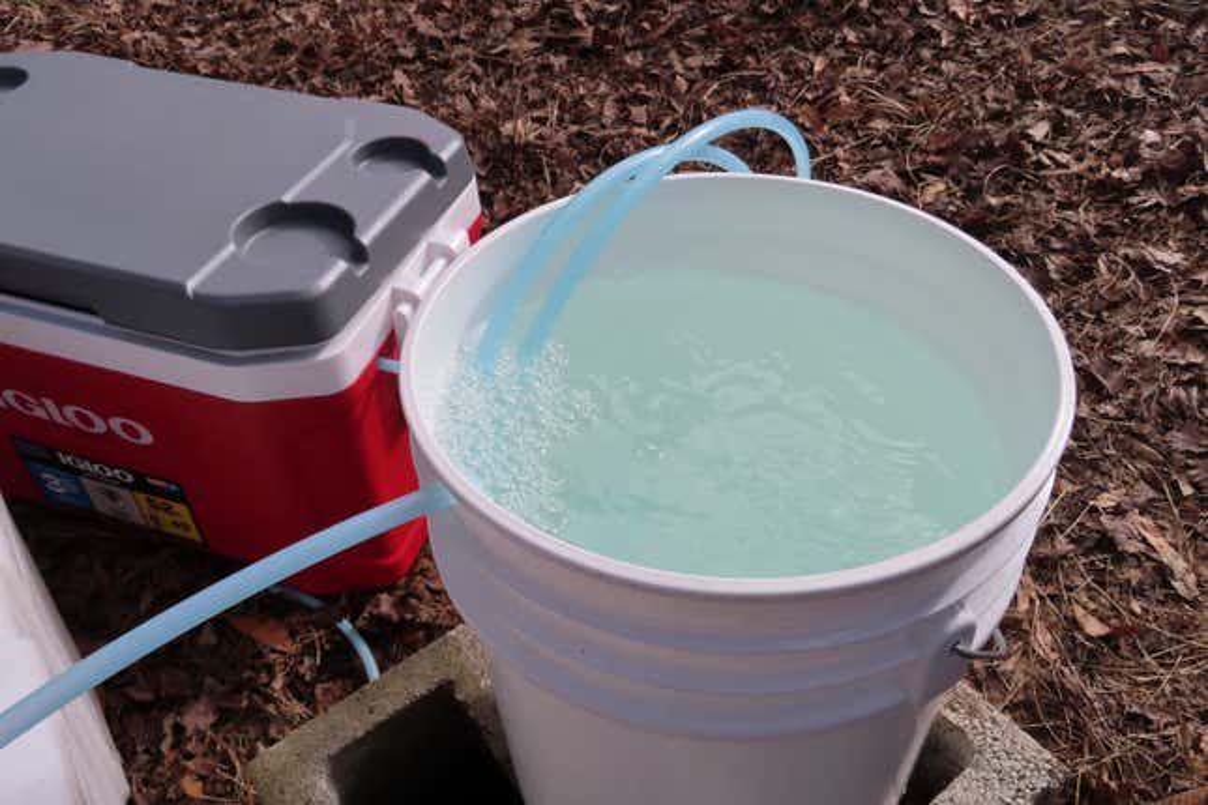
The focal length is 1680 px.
### Length of the bucket rim at (753, 583)?
A: 439 mm B: 295 mm
B

### Guess how far the bucket rim at (753, 583) is from the lens.
A: 751 mm B: 1383 mm C: 221 mm D: 408 mm
A

